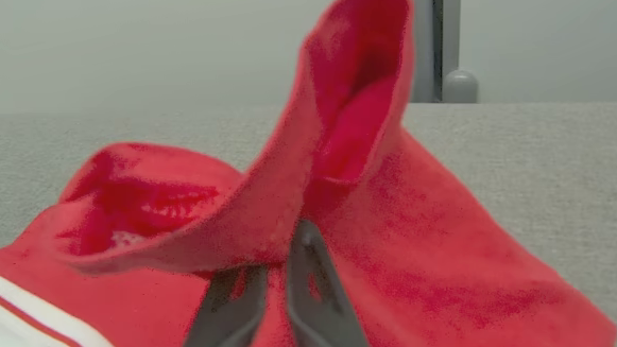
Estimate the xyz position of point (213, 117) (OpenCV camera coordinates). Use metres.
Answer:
(-0.072, -0.043, 0.391)

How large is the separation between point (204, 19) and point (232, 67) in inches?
2.75

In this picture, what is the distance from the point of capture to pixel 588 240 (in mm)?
224

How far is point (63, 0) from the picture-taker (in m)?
0.705

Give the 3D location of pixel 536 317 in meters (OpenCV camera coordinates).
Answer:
(0.072, 0.046, 0.165)

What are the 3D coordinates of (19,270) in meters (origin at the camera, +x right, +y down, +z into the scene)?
(-0.137, 0.045, 0.235)

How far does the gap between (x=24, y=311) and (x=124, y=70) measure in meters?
0.593

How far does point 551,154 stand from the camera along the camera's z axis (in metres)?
0.284

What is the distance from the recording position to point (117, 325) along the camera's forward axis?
20.7cm

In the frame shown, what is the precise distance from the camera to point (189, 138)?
0.364 metres

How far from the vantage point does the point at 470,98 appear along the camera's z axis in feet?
2.033

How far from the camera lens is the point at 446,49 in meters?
0.602

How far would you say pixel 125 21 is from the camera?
0.697 metres

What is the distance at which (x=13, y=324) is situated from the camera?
21.1 centimetres
